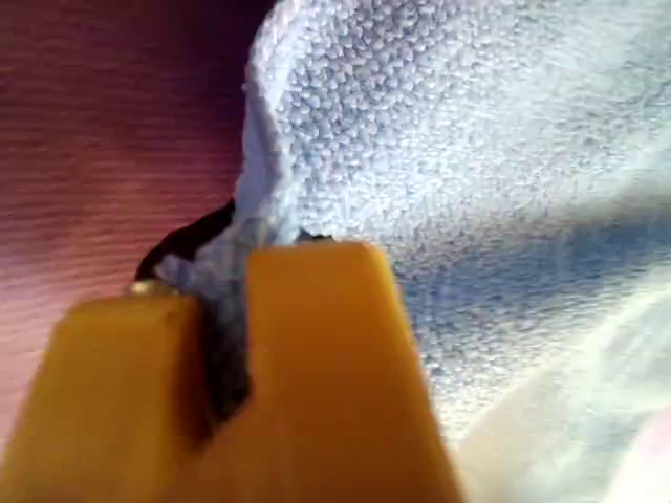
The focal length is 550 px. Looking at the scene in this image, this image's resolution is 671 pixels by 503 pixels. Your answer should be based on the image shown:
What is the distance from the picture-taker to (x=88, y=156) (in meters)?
0.159

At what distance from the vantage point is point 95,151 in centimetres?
15.9

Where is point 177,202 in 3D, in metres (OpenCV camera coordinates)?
(-0.042, -0.018, 0.175)

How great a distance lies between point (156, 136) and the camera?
16.3 cm

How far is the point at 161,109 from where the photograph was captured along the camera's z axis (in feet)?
0.523

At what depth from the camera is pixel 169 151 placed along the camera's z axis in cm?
16.6

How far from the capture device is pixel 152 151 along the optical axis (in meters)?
0.165

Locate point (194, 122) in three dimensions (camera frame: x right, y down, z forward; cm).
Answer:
(-3.5, -4.1, 16.4)

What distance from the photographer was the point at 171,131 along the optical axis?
0.163m

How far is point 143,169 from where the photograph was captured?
0.166 metres

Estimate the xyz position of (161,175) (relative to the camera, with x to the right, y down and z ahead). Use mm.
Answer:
(-46, -26, 169)

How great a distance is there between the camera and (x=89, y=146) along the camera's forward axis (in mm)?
158
